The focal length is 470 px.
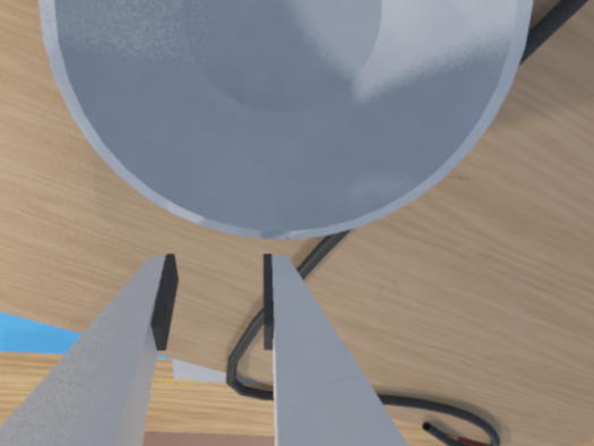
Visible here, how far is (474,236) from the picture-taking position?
177mm

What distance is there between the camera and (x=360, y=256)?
0.595ft

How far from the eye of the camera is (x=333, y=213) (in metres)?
0.13

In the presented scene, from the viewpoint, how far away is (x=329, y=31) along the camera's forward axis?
12.2 centimetres

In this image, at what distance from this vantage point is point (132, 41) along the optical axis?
11.2 centimetres

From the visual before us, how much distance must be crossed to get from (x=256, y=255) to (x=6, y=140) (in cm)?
9.3

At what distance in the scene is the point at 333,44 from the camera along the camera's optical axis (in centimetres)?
12.5

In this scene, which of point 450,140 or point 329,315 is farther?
point 329,315

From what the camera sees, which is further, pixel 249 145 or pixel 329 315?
pixel 329 315

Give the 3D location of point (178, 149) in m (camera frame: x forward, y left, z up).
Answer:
(0.126, 0.033, 0.020)

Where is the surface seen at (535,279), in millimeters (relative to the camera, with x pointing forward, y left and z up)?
(193, -96, -22)

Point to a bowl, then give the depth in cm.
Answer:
(284, 71), 12.9 cm

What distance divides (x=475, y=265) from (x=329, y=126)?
0.299 ft

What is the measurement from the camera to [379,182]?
12.7 centimetres

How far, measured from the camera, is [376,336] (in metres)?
0.21

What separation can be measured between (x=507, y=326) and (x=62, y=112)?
0.20 meters

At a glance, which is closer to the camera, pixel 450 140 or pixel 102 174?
pixel 450 140

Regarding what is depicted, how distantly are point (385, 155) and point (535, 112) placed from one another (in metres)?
0.05
